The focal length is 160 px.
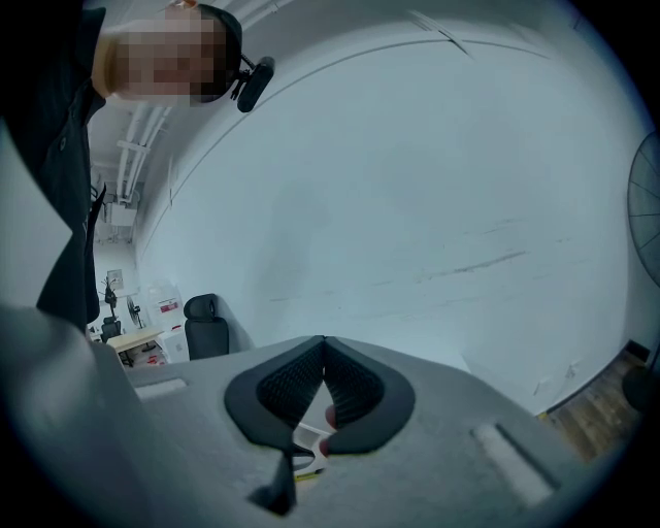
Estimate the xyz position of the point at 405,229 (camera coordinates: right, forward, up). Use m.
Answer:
(0.246, 0.456, 0.104)

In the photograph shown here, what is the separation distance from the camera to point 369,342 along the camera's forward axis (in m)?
0.53

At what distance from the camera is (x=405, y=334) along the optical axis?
481 mm

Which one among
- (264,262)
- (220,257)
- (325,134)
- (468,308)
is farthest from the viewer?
(220,257)

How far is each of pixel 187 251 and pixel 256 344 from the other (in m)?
0.95

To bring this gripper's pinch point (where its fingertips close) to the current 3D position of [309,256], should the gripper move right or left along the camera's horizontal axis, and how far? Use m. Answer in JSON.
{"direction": "left", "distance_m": 0.062}

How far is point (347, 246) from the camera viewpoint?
1.749ft

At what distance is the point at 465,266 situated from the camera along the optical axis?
0.39 metres

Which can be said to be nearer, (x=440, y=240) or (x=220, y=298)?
(x=440, y=240)

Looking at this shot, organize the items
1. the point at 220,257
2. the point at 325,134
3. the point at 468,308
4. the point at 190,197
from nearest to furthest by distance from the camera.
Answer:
the point at 468,308, the point at 325,134, the point at 220,257, the point at 190,197

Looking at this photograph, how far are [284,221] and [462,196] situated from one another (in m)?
0.65

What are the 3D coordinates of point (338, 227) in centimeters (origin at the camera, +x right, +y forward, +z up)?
(3.8, 53.8, 12.3)

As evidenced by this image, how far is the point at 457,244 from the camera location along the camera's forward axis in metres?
0.40

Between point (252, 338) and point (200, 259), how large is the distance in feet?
2.17

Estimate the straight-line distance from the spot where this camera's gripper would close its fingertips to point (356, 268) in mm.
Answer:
435

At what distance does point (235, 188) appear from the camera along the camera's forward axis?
71.5 centimetres

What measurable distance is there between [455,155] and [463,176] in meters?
0.08

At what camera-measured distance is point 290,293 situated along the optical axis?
640 millimetres

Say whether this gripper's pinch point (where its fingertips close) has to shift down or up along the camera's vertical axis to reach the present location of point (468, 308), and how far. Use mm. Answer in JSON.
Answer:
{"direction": "down", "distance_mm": 100}

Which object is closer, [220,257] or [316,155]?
[316,155]

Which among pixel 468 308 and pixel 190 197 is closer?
pixel 468 308

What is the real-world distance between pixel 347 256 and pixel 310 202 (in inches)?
9.68

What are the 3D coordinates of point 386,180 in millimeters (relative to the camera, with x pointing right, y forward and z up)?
(192, 461, 269)

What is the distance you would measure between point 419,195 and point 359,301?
40.6cm

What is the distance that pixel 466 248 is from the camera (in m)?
0.39

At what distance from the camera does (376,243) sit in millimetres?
495

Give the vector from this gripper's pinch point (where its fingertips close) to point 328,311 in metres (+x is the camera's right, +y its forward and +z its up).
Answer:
(0.009, 0.475, -0.138)
